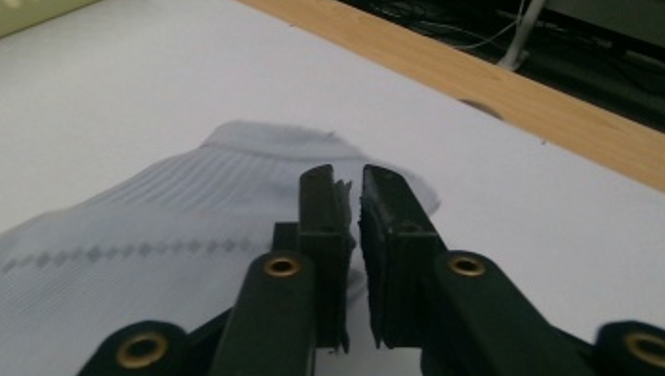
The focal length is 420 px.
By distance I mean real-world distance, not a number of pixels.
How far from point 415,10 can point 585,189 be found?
174.3 centimetres

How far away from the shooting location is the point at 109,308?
0.16 metres

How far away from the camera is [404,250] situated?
79mm

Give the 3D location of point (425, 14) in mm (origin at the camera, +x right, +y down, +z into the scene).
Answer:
(395, -745, 1769)

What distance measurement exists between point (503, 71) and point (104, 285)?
329mm

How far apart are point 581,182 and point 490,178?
55mm

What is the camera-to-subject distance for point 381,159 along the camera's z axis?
237 mm

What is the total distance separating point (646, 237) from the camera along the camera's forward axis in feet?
0.73

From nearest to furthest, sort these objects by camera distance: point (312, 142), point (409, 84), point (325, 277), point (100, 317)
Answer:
1. point (325, 277)
2. point (100, 317)
3. point (312, 142)
4. point (409, 84)

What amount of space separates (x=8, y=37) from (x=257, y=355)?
1.091 feet

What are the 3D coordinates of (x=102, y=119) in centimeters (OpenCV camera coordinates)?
(-13.3, -4.0, 23.2)

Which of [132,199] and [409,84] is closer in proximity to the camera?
[132,199]

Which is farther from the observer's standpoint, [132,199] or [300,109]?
[300,109]

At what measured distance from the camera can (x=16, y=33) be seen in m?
0.28

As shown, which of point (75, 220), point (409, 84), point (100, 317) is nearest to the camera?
point (100, 317)

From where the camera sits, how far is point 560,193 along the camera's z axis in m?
0.24

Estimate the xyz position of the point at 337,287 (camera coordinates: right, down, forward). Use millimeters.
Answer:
(1, 19, 80)

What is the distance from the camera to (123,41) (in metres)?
0.28

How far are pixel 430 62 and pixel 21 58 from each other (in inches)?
11.82

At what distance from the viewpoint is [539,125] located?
306mm

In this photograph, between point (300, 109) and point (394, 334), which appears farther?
point (300, 109)

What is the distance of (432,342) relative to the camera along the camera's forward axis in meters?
0.07

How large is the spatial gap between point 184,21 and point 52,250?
8.13 inches
